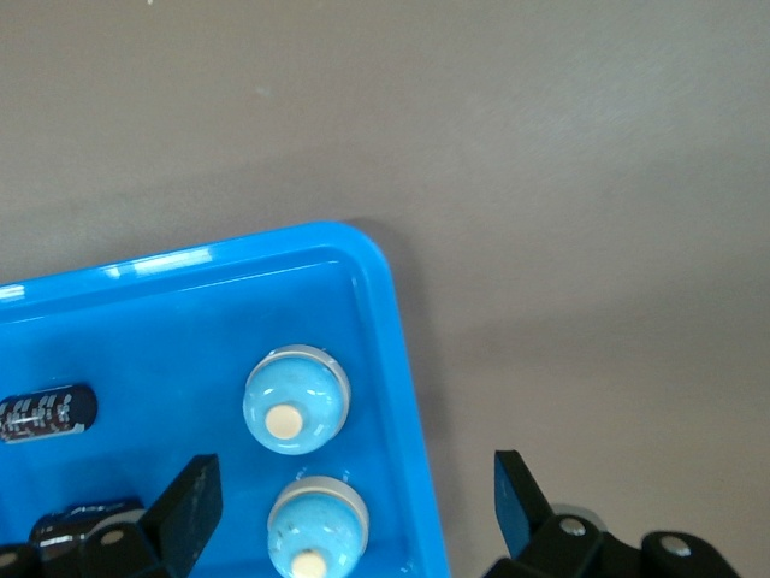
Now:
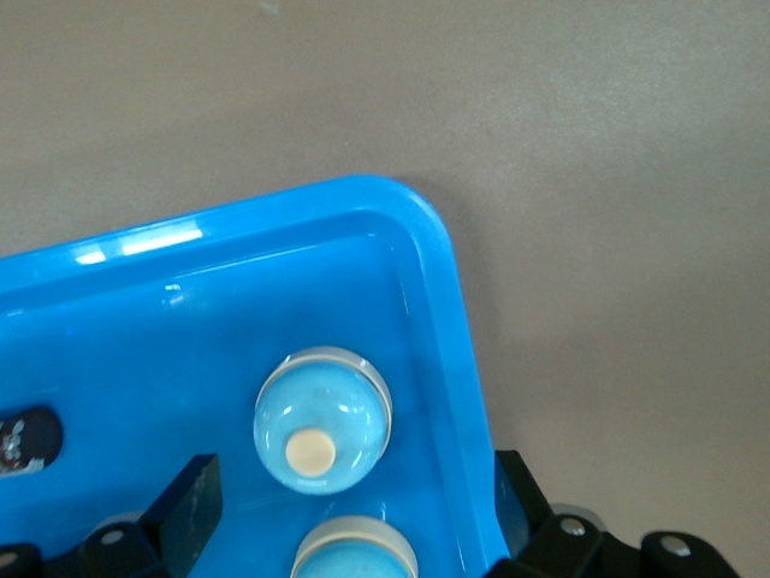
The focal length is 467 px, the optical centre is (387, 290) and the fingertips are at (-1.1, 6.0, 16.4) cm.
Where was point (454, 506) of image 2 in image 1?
[395, 468]
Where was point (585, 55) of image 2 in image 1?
[498, 132]
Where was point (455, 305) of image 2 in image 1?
[392, 318]
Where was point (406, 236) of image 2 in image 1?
[358, 267]
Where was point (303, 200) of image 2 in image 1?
[284, 239]
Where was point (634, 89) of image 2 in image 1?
[535, 158]
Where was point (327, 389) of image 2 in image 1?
[298, 377]
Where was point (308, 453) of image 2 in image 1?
[282, 423]
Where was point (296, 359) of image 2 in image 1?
[277, 353]
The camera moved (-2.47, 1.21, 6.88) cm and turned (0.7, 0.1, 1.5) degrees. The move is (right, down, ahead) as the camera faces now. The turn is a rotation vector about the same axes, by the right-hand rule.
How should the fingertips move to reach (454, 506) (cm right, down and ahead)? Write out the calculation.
Match in image 1: (395, 468)
Lens distortion: small
With the camera's turn undone = (395, 468) rotated by (-0.7, -0.1, -1.5) degrees = (399, 474)
Parallax in x = 399 − 454 = -55 px
Pixels from centre = 399 − 387 = 12 px
Depth = (focal length × move right − pixels from centre × move ahead) ÷ parallax = (467 × (-2.47) − 12 × 6.88) ÷ (-55) = (-1153.49 − 82.56) ÷ (-55) = -1236.05 ÷ (-55) = 22.5 cm
Right of the camera = (x − centre x) × depth ÷ focal length = (454 − 387) × 22.5 ÷ 467 = 3.2 cm
Down from the camera = (y − centre y) × depth ÷ focal length = (506 − 290) × 22.5 ÷ 467 = 10.4 cm
Offset = (right, down, depth) − fingertips = (3.2, 10.4, 22.5) − (-1.1, 6.0, 16.4) = (4.3, 4.4, 6.1) cm
Between the fingers? no
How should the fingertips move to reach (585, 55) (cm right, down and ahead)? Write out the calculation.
Match in image 1: (498, 132)
Lens distortion: small
With the camera's turn undone = (498, 132) rotated by (-0.7, -0.1, -1.5) degrees = (493, 136)
Parallax in x = 493 − 585 = -92 px
Pixels from centre = 493 − 387 = 106 px
Depth = (focal length × move right − pixels from centre × move ahead) ÷ parallax = (467 × (-2.47) − 106 × 6.88) ÷ (-92) = (-1153.49 − 729.28) ÷ (-92) = -1882.77 ÷ (-92) = 20.5 cm
Right of the camera = (x − centre x) × depth ÷ focal length = (585 − 387) × 20.5 ÷ 467 = 8.7 cm
Down from the camera = (y − centre y) × depth ÷ focal length = (55 − 290) × 20.5 ÷ 467 = -10.3 cm
Offset = (right, down, depth) − fingertips = (8.7, -10.3, 20.5) − (-1.1, 6.0, 16.4) = (9.8, -16.3, 4.1) cm
Between the fingers? no
